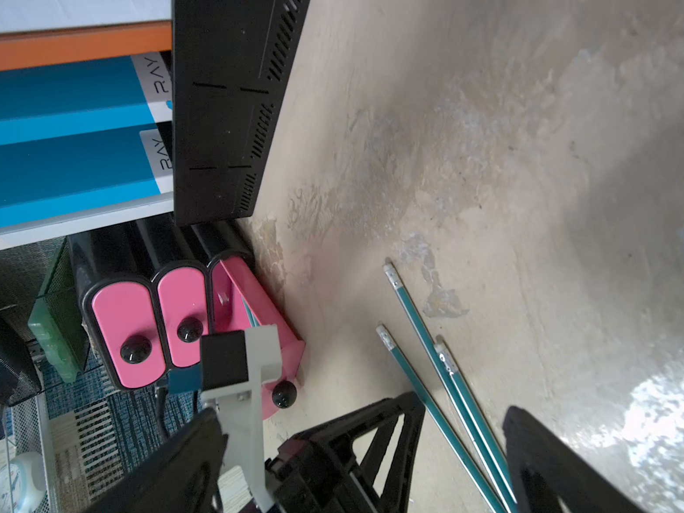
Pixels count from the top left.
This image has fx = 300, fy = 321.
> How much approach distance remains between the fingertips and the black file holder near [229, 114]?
8.7 in.
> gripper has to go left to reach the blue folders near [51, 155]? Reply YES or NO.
YES.
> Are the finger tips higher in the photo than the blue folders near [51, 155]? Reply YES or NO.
NO.
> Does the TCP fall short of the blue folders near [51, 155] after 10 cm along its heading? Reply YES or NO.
YES.
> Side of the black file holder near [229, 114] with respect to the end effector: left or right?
Left.
